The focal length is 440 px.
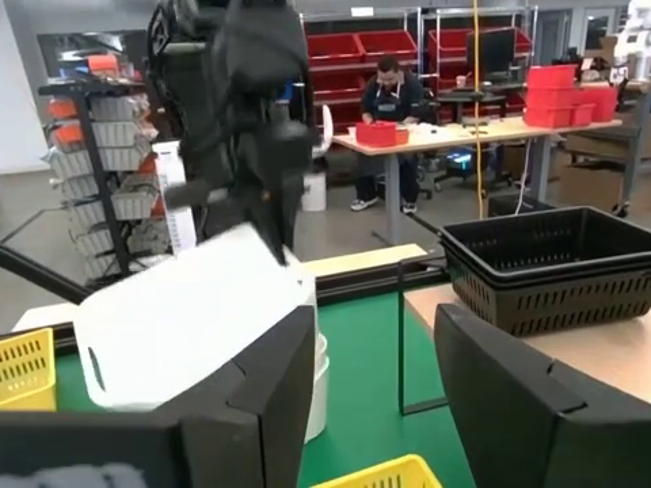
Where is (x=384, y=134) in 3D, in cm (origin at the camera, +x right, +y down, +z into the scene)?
(32.2, -59.5, 238.5)

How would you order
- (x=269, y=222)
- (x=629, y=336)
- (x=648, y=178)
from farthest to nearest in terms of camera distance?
(x=648, y=178) > (x=269, y=222) > (x=629, y=336)

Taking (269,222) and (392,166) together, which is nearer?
(269,222)

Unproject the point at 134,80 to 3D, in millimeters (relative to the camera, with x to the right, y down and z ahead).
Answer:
(-1186, -1018, 2731)

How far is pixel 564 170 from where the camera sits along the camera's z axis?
3.354m

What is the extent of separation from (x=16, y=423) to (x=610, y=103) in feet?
10.677

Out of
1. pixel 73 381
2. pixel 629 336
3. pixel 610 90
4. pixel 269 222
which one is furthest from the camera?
pixel 610 90

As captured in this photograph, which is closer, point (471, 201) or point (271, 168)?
point (271, 168)

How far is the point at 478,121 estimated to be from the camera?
2.931 metres

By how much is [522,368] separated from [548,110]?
2.932 metres

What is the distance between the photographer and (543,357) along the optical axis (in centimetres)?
7.5

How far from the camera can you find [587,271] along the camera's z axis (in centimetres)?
30.4

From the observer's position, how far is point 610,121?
2.650 meters

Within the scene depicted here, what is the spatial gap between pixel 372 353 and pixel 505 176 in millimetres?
3321

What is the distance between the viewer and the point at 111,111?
232.2 centimetres

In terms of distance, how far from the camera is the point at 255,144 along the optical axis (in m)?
0.359

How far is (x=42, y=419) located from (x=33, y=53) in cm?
560.0

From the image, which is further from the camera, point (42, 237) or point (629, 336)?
point (42, 237)

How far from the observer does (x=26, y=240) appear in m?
3.180

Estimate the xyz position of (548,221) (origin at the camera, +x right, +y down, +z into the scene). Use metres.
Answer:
(0.209, -0.021, 0.405)

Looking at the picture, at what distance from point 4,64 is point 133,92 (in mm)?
2941

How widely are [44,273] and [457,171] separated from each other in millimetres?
3361

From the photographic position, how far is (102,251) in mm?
2464
